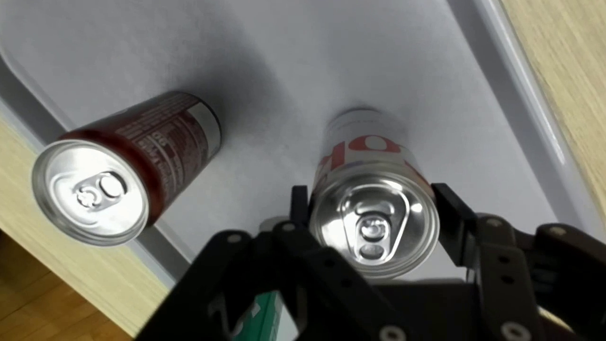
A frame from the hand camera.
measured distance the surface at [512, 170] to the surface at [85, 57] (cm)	30.3
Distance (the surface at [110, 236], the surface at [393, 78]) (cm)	18.2
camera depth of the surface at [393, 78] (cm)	22.1
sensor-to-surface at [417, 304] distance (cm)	8.6
